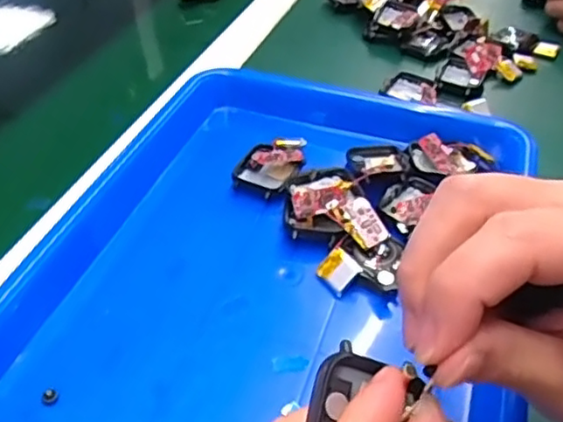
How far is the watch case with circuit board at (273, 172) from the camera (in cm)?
42.8
